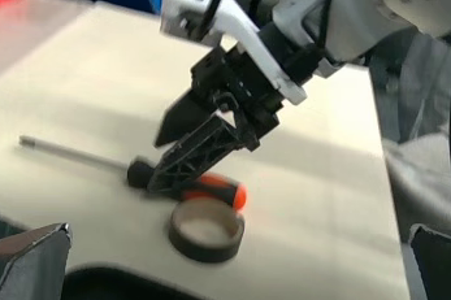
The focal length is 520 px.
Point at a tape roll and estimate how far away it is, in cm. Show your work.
Position in the image: (206, 229)
Edges: (169, 231), (243, 231)
Size in the image = 243 - 169 = 74 px
Actual size ≈ 5.1 cm
Depth = focal length · actual size / size in the image = 520 · 5.1 / 74 = 35.8 cm
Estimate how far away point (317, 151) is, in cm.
49.9
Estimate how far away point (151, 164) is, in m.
0.392
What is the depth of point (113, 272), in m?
0.281
